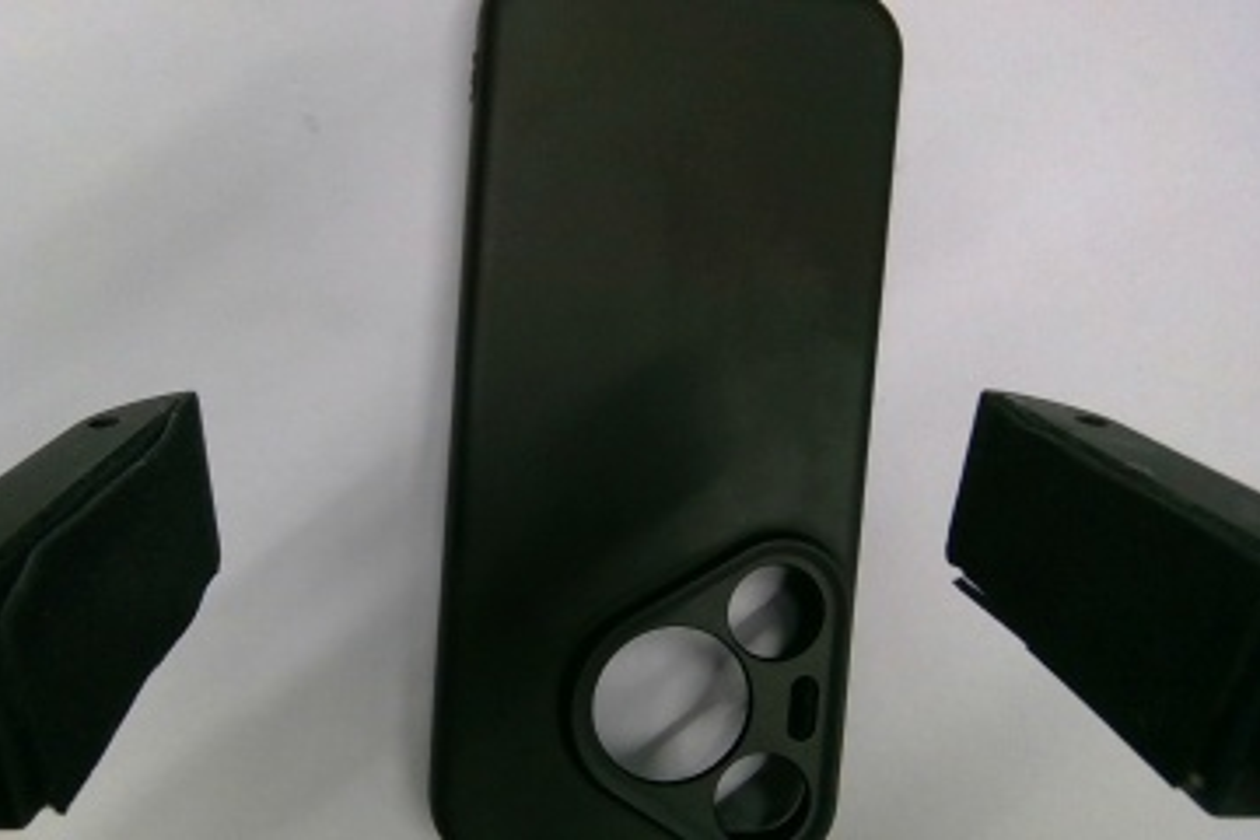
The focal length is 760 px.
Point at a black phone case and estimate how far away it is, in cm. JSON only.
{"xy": [687, 117], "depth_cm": 13.4}
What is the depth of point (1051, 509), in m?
0.066
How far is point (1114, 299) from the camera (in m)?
0.156
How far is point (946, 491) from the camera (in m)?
0.154
